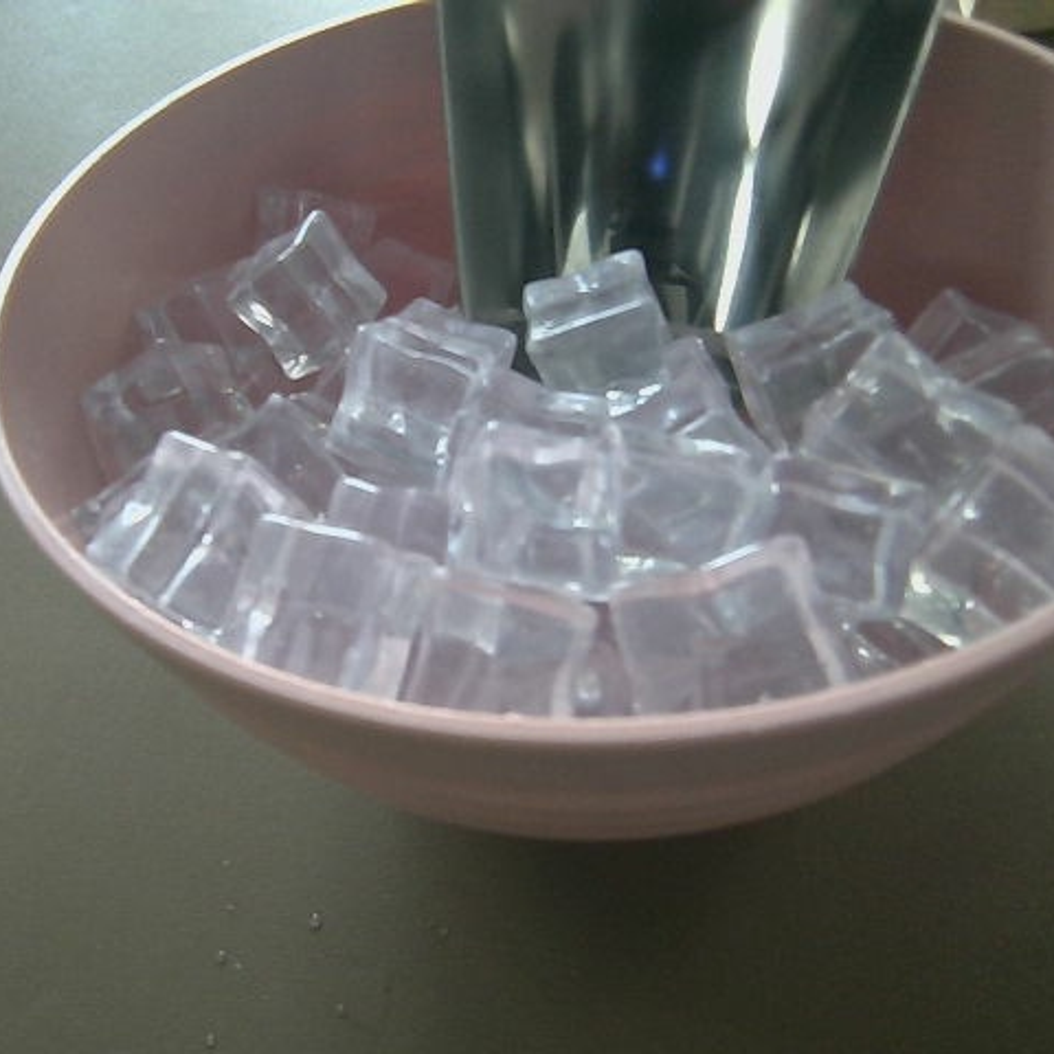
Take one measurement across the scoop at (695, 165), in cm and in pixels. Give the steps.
True size ≈ 8.5 cm
Edge pixels: (451, 165), (886, 165)
Apparent size = 886 − 451 = 435 px
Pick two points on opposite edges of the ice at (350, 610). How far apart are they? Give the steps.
True size ≈ 3.4 cm
Edge pixels: (240, 578), (415, 629)
Apparent size = √((415 − 240)² + (629 − 578)²) = 182 px
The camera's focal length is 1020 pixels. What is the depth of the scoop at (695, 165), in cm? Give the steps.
Distance from the camera = focal length × true size ÷ apparent size = 1020 × 8.5 ÷ 435 = 19.9 cm
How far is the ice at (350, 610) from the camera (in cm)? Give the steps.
Distance from the camera = focal length × true size ÷ apparent size = 1020 × 3.4 ÷ 182 = 19.1 cm
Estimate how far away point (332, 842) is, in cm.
23.3
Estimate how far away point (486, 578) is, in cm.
18.5
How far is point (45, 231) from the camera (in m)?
0.187
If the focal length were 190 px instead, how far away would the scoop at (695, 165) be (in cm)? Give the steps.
Distance from the camera = focal length × true size ÷ apparent size = 190 × 8.5 ÷ 435 = 3.7 cm
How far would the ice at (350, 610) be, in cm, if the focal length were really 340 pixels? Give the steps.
Distance from the camera = focal length × true size ÷ apparent size = 340 × 3.4 ÷ 182 = 6.4 cm
